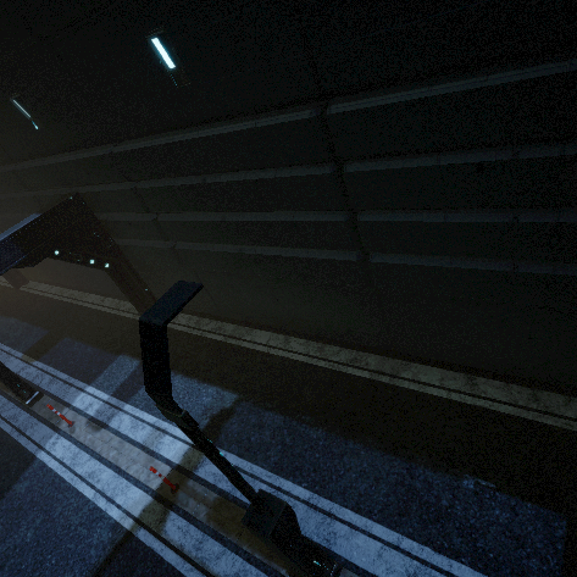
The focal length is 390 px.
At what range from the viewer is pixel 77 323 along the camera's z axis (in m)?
16.4

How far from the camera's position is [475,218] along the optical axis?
5.74 metres

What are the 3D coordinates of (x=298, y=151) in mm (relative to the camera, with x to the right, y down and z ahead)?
(182, -2317, 6633)

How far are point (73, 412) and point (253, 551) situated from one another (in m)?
7.64

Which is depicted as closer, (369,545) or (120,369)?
(369,545)

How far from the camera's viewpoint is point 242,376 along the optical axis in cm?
1070

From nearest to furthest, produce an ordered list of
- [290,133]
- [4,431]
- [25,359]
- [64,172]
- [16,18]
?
[290,133], [16,18], [64,172], [4,431], [25,359]

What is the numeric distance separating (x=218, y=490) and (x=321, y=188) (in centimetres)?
658

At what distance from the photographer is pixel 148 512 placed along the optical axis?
8.56 meters

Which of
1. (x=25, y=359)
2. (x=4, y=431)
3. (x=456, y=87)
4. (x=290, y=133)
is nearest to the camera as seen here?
(x=456, y=87)

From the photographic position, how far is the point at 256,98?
6.62 m

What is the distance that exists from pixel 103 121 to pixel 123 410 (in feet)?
25.0

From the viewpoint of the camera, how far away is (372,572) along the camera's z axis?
6239 millimetres

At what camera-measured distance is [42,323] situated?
17520 mm

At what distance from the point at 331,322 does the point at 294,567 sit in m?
5.39

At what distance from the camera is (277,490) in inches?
309

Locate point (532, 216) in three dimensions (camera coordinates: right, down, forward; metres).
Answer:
(3.42, -1.01, 5.27)

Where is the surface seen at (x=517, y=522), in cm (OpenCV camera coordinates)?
(365, 372, 597)

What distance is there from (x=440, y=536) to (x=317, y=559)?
2101mm

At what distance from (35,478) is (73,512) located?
2.08 meters

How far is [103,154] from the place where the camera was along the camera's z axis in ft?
32.3

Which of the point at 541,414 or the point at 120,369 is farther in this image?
the point at 120,369

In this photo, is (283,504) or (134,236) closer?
(283,504)
